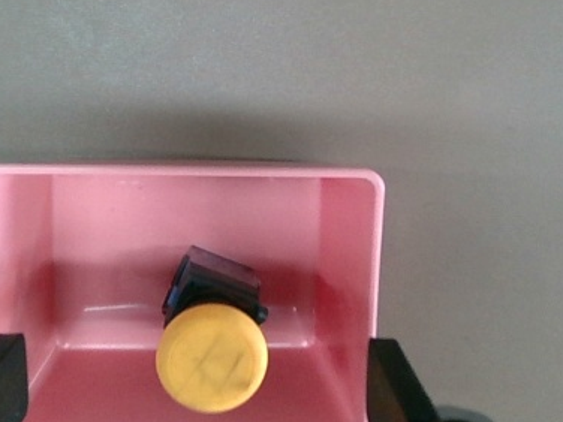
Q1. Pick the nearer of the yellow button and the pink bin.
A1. yellow button

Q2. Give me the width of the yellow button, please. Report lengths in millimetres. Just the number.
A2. 39

